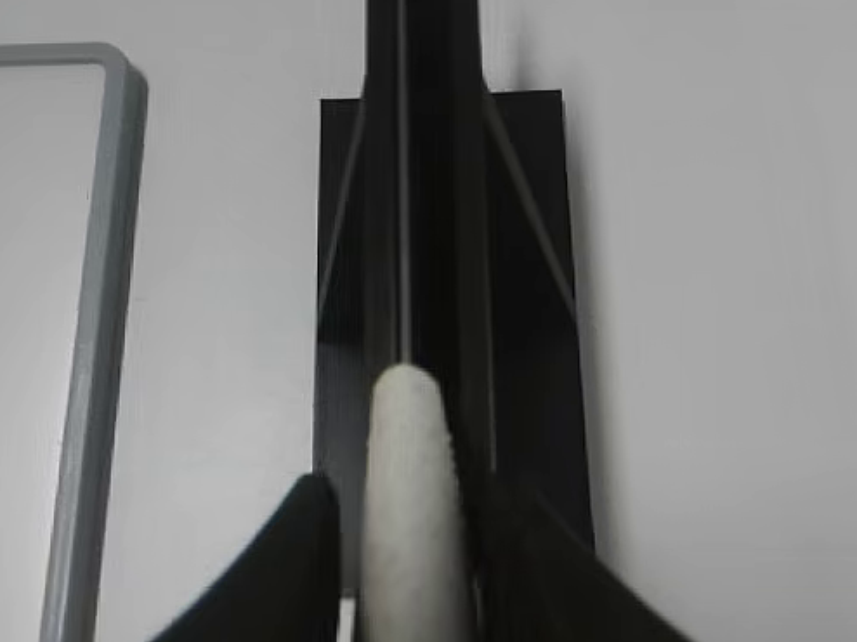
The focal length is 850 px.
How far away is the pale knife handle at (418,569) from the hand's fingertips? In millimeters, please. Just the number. 24
